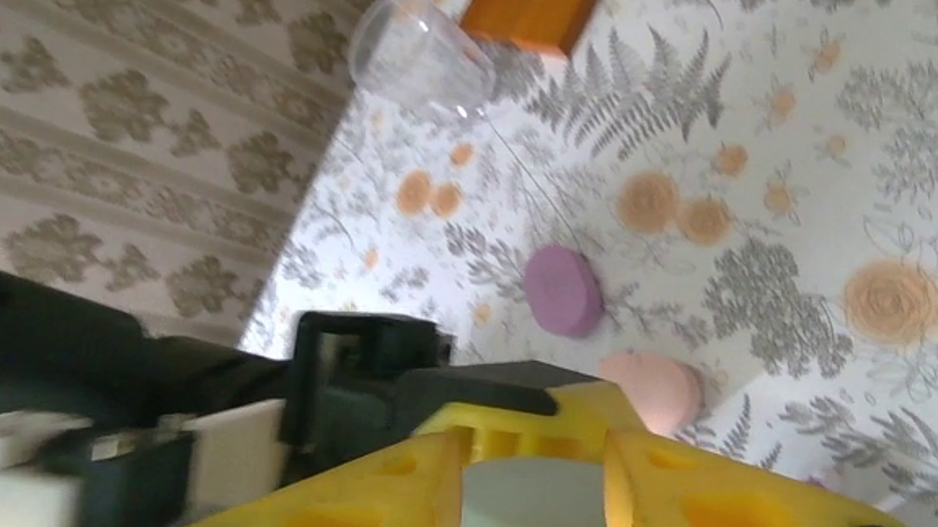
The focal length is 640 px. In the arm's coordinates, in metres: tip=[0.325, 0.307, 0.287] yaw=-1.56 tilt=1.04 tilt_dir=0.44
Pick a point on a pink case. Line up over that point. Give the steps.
Pink case: pixel (651, 390)
Where the gripper would land: (870, 501)
Gap right in the picture ~ -0.089 m
Gap up in the picture ~ 0.058 m
Picture right, in the arm's axes = (cos(yaw), sin(yaw)) = (cos(-1.56), sin(-1.56)) = (0.011, -1.000)
Picture up, in the arm's axes = (-sin(yaw), cos(yaw)) = (1.000, 0.011)
Move = gap right * picture right + gap up * picture up = -0.089 * (0.011, -1.000) + 0.058 * (1.000, 0.011) = (0.057, 0.090) m
New position = tip + move = (0.325, 0.307) + (0.057, 0.090) = (0.382, 0.397) m
Distance to move = sqrt(0.057**2 + 0.090**2) = 0.107 m
Lined up already (within 0.02 m)? 0.107 >= 0.02, so no
